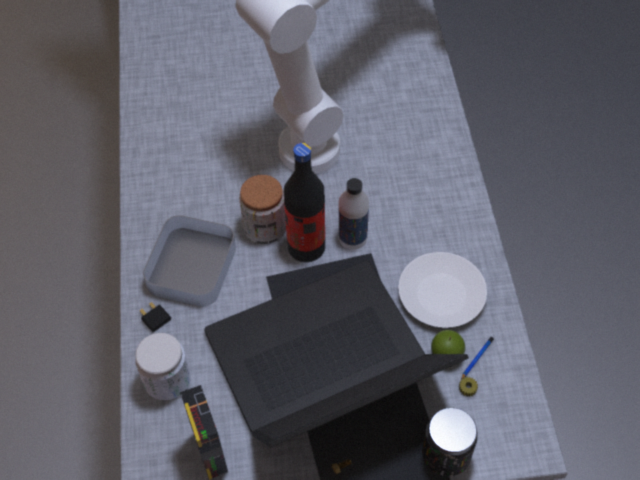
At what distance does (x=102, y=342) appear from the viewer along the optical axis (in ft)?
8.54

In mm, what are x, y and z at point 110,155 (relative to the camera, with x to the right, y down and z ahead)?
(-676, -273, 2988)

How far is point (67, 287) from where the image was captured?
270.7 centimetres

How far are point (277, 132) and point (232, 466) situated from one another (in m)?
0.76

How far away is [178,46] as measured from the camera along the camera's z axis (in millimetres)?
2177

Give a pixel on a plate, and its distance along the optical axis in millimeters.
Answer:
(442, 289), 1787 millimeters

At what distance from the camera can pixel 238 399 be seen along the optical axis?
5.422ft

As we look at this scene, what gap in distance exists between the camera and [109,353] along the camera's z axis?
8.476ft

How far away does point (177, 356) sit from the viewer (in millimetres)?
1597

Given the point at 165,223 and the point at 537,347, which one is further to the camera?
the point at 537,347

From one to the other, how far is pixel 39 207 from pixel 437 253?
1.53 meters

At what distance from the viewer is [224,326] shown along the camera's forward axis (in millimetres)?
1737

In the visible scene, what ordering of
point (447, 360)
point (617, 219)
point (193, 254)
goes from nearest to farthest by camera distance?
point (447, 360) → point (193, 254) → point (617, 219)

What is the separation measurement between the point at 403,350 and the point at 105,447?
1074mm

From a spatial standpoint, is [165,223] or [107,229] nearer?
[165,223]

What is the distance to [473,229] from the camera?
1.87 m

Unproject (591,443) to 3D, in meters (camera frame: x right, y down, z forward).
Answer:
(0.709, 0.531, 2.417)

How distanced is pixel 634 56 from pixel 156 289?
7.017 feet
